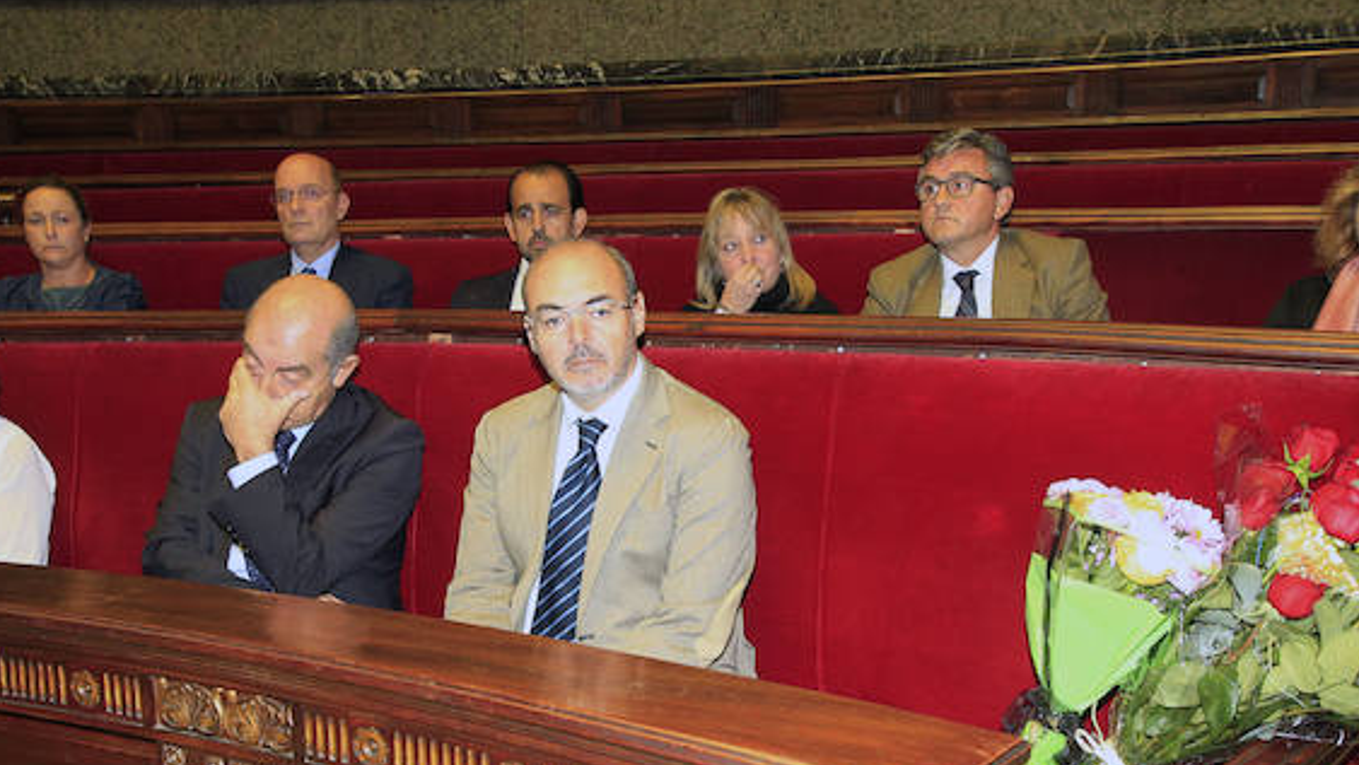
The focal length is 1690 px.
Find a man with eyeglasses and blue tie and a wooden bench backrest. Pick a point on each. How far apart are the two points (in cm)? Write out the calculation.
Man with eyeglasses and blue tie: at (607, 486), depth ~ 289.4 cm
Wooden bench backrest: at (819, 413), depth ~ 301.9 cm
Gap across the image ~ 39.8 cm
Depth gap = 301.9 - 289.4 = 12.5 cm
Straight-line distance = sqrt(gap across the image**2 + depth gap**2) = sqrt(39.8**2 + 12.5**2) = 41.7 cm
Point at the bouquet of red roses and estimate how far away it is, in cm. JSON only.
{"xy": [1314, 633], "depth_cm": 226.9}
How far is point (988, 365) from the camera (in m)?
2.871
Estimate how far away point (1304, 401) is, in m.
2.626
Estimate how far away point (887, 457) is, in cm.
292.8
